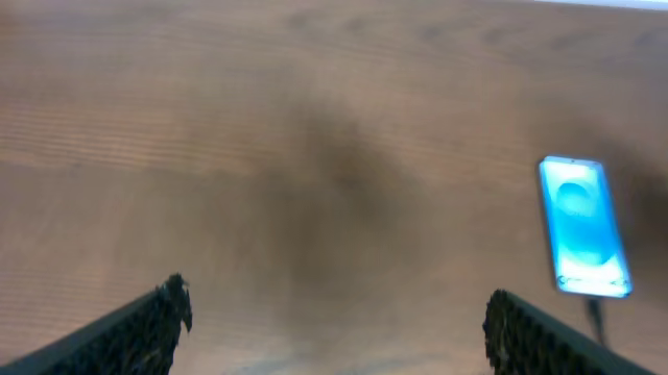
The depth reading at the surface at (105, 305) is 0.318 meters.
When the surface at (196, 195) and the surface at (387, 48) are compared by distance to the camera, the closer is the surface at (196, 195).
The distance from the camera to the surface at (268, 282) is 0.336 meters.
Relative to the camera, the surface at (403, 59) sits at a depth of 0.470 meters.
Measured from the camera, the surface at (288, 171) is 0.389 meters away.
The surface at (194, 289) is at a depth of 0.329 meters.
